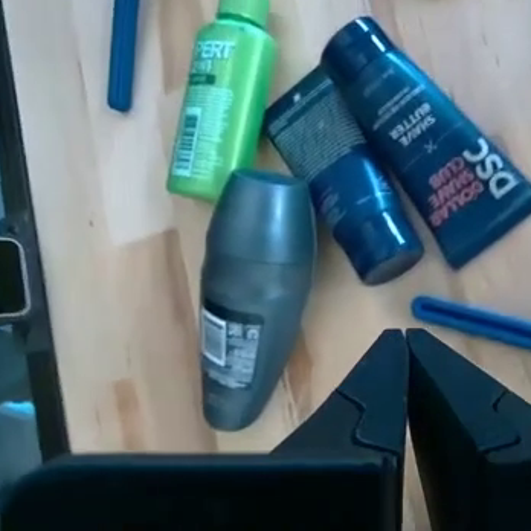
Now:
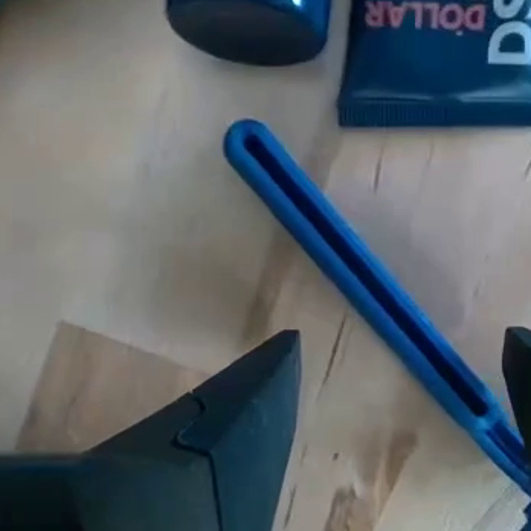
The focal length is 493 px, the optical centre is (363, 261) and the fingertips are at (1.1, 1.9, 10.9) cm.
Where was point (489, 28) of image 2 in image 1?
[486, 186]
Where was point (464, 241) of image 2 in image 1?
out of view
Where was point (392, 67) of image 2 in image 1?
[459, 232]
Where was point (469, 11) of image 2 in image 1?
[472, 187]
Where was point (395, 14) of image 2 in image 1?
[443, 212]
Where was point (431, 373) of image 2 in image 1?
out of view
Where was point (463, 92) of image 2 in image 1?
[498, 216]
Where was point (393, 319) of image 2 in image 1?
out of view
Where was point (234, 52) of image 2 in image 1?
[393, 276]
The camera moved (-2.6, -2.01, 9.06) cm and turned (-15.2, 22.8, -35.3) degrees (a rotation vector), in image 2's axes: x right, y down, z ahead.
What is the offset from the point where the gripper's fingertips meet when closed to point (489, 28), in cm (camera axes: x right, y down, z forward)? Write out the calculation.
In image 1: (486, 186)
Lens distortion: small
Corrected for the turn = (486, 186) rotated by (15.2, -22.8, 35.3) degrees = (361, 86)
Shift in x = 361 - 489 = -128 px
Pixels from centre = 361 - 363 = -2 px
Depth = (focal length * move right - pixels from centre * move ahead) / shift = (493 * (-2.6) - (-2) * 9.06) / (-128) = (-1281.8 - (-18.12)) / (-128) = -1263.68 / (-128) = 9.9 cm
Right of the camera = (x - centre x) * depth / focal length = (489 - 363) * 9.9 / 493 = 2.5 cm
Down from the camera = (y - centre y) * depth / focal length = (28 - 261) * 9.9 / 493 = -4.7 cm
From the fingertips = (right, down, depth) - fingertips = (2.5, -4.7, 9.9) - (1.1, 1.9, 10.9) = (1.4, -6.6, -1.0) cm
If I closed now, would that point be between the fingertips? no
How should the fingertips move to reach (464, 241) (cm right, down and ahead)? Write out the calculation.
In image 1: out of view, so can't triangulate
Estimated depth: about 11.4 cm
Right of the camera = (x - centre x) * depth / focal length = (464 - 363) * 11.4 / 493 = 2.3 cm
Down from the camera = (y - centre y) * depth / focal length = (241 - 261) * 11.4 / 493 = -0.5 cm
From the fingertips = (right, down, depth) - fingertips = (2.3, -0.5, 11.4) - (1.1, 1.9, 10.9) = (1.2, -2.4, 0.5) cm
If I closed now, would that point be between the fingertips? no
